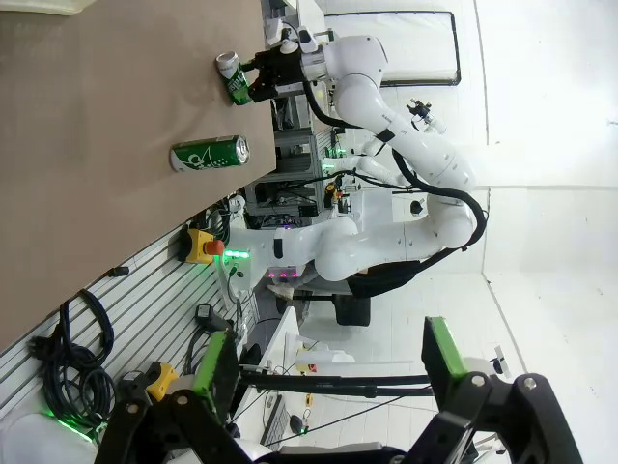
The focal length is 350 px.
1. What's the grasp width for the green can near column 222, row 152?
4.7cm
